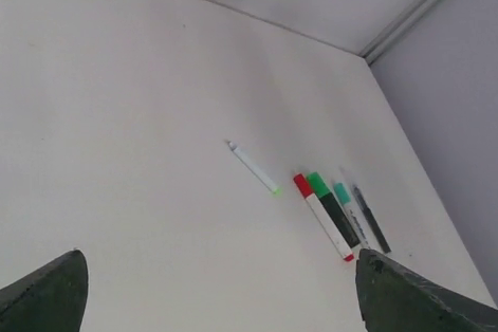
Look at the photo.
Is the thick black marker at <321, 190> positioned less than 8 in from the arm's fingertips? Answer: no
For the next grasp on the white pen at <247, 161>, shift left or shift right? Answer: right
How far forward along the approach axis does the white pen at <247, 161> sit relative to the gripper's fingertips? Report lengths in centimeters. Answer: 29.6 cm
